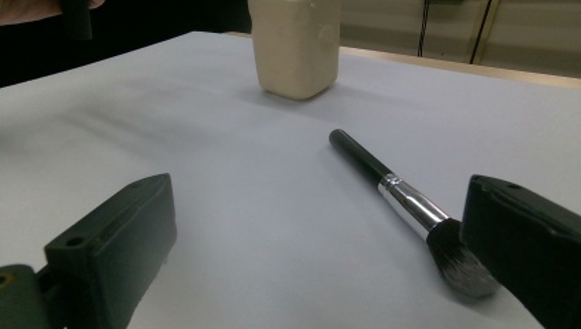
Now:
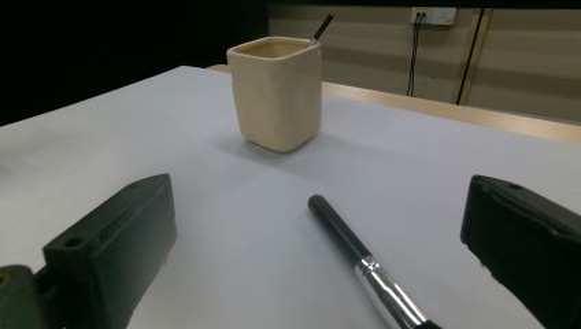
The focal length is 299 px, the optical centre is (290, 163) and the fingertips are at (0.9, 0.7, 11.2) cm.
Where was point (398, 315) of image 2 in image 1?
[420, 216]
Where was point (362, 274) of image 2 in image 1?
[385, 189]
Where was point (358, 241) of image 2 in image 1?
[379, 163]
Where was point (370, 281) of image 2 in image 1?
[393, 193]
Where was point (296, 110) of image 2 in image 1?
[316, 55]
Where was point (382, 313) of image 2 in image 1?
[406, 218]
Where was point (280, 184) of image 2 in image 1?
[299, 125]
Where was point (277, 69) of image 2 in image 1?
[299, 9]
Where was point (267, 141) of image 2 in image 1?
[286, 88]
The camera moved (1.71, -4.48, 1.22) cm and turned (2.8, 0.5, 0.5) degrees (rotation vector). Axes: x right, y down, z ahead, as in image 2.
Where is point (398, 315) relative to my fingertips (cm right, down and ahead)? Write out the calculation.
Same point in image 1: (420, 216)
Lens distortion: small
With the camera's turn undone = (420, 216) rotated by (-2.8, -0.5, -0.5) degrees = (419, 230)
Shift in y = 230 - 315 = -85 px
Pixels from centre = 230 - 163 = 67 px
Depth = (focal length * move down - pixels from centre * move ahead) / shift = (299 * (-4.48) - 67 * 1.22) / (-85) = (-1339.52 - 81.74) / (-85) = -1421.26 / (-85) = 16.7 cm
Right of the camera = (x - centre x) * depth / focal length = (398 - 290) * 16.7 / 299 = 6.0 cm
Down from the camera = (y - centre y) * depth / focal length = (315 - 163) * 16.7 / 299 = 8.5 cm
From the fingertips = (right, down, depth) - fingertips = (6.0, 8.5, 16.7) - (0.9, 0.7, 11.2) = (5.1, 7.8, 5.5) cm
If I closed now, would that point be between the fingertips? no
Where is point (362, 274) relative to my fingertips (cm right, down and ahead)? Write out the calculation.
Same point in image 1: (385, 189)
Lens distortion: small
With the camera's turn undone = (385, 189) rotated by (-2.8, -0.5, -0.5) degrees = (383, 203)
Shift in y = 203 - 274 = -71 px
Pixels from centre = 203 - 163 = 40 px
Depth = (focal length * move down - pixels from centre * move ahead) / shift = (299 * (-4.48) - 40 * 1.22) / (-71) = (-1339.52 - 48.8) / (-71) = -1388.32 / (-71) = 19.6 cm
Right of the camera = (x - centre x) * depth / focal length = (362 - 290) * 19.6 / 299 = 4.7 cm
Down from the camera = (y - centre y) * depth / focal length = (274 - 163) * 19.6 / 299 = 7.3 cm
From the fingertips = (right, down, depth) - fingertips = (4.7, 7.3, 19.6) - (0.9, 0.7, 11.2) = (3.8, 6.6, 8.4) cm
If I closed now, would that point be between the fingertips? no
